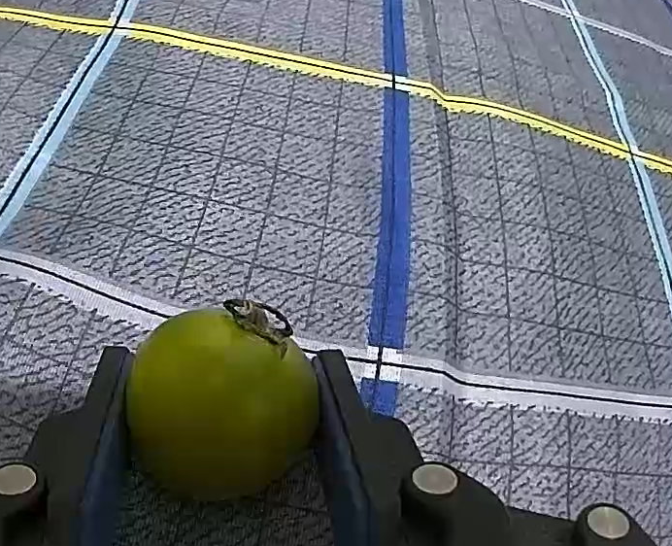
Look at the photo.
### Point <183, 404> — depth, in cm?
around 9.6 cm

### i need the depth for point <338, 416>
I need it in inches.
around 3.9 in

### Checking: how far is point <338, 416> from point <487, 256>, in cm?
around 8.5 cm

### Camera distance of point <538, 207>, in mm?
around 184 mm

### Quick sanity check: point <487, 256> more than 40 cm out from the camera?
no

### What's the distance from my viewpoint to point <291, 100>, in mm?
around 188 mm

